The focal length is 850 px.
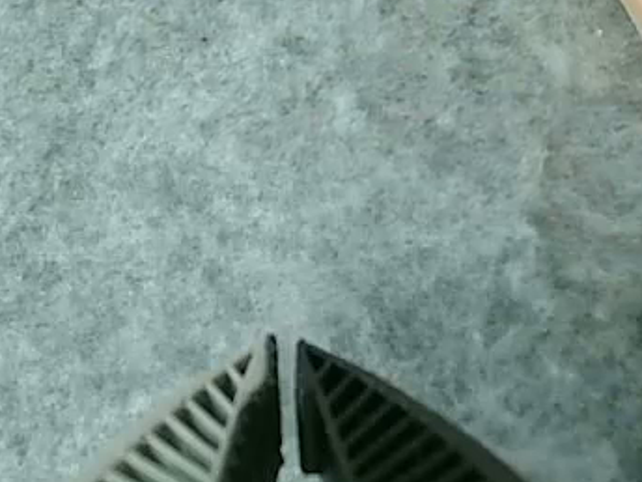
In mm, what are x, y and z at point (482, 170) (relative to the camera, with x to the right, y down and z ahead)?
(30, -13, 156)

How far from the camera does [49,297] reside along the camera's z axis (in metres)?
0.170

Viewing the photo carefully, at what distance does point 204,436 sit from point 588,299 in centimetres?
7.6

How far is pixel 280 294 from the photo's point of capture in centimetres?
16.0

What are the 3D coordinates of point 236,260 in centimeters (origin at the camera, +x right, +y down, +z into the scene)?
(-1.6, 0.4, 16.3)

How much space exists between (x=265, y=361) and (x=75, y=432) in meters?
0.063

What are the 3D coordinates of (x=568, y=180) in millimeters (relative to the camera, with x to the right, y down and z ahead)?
(45, -11, 152)

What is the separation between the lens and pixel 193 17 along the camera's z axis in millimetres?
175

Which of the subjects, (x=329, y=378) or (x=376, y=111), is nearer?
(x=329, y=378)

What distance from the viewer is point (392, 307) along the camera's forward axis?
0.156m

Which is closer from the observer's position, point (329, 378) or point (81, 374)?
point (329, 378)

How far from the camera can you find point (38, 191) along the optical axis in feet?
0.573

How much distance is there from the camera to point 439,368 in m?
0.152

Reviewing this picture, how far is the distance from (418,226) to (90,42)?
81mm

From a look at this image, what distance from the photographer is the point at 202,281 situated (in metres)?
0.164

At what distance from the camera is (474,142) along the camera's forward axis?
0.157 metres

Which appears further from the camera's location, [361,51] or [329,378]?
[361,51]

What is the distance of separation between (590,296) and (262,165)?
0.217 ft

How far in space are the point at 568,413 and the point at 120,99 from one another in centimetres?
10.6

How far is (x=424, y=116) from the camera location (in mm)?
160
